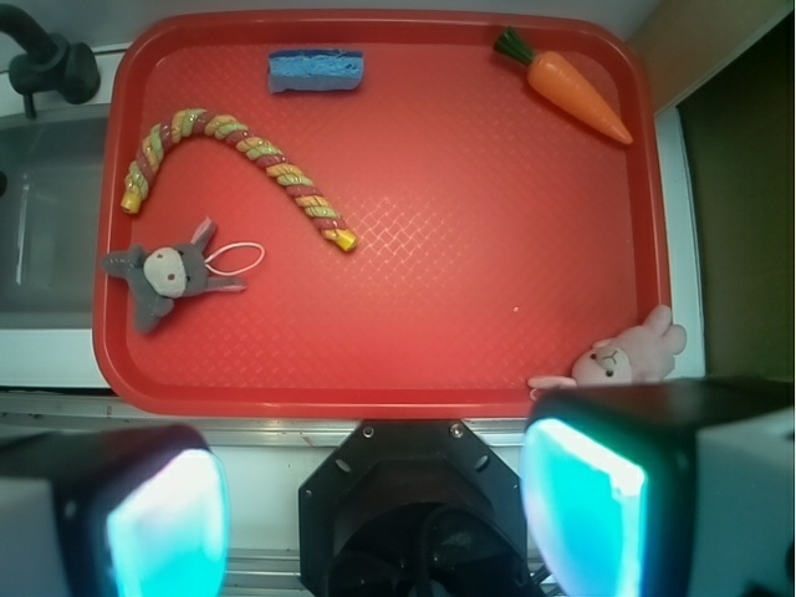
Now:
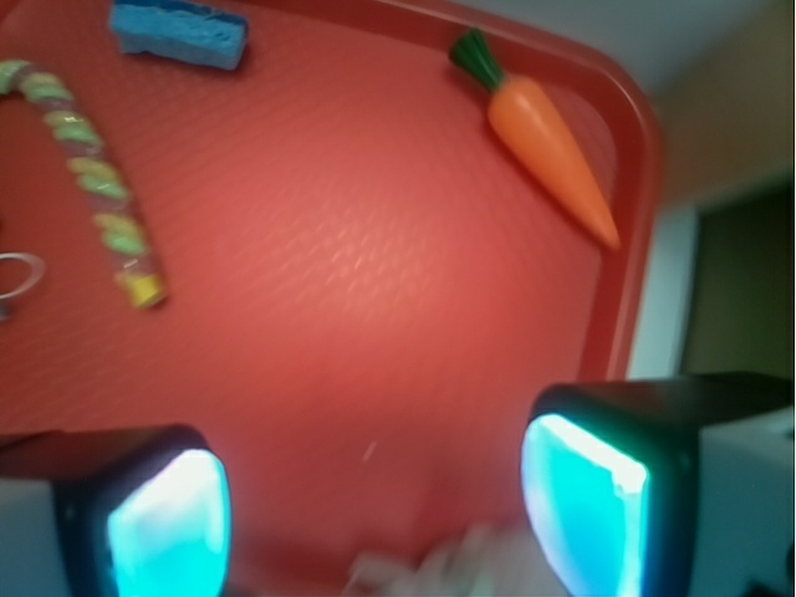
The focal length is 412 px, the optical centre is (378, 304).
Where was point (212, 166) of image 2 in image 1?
[360, 153]
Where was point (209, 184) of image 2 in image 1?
[362, 165]
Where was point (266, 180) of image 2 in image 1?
[398, 154]
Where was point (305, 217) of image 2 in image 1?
[430, 172]
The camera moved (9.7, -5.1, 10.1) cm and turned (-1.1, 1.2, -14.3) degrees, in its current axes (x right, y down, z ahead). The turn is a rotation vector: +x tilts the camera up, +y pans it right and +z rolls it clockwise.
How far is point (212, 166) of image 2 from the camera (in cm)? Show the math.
Match in image 1: (360, 153)
Lens distortion: small
Corrected for the turn = (360, 153) rotated by (1.1, -1.2, 14.3) degrees = (390, 143)
Disparity in x = 390 - 212 = 178 px
Pixels from centre = 390 - 378 = 12 px
Depth = (focal length * move right - pixels from centre * move ahead) / disparity = (412 * 9.7 - 12 * 10.1) / 178 = (3996.4 - 121.2) / 178 = 3875.2 / 178 = 21.8 cm
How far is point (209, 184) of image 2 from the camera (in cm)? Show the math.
Match in image 1: (362, 165)
Lens distortion: small
Corrected for the turn = (362, 165) rotated by (1.1, -1.2, 14.3) degrees = (389, 155)
Disparity in x = 389 - 209 = 180 px
Pixels from centre = 389 - 378 = 11 px
Depth = (focal length * move right - pixels from centre * move ahead) / disparity = (412 * 9.7 - 11 * 10.1) / 180 = (3996.4 - 111.1) / 180 = 3885.3 / 180 = 21.6 cm
